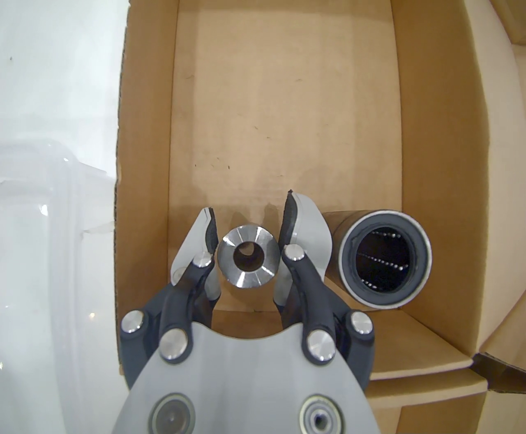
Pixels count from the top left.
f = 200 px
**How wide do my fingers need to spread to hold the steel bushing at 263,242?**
Best guess: 3.6cm.

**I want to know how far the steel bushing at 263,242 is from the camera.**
It's 11.6cm away.

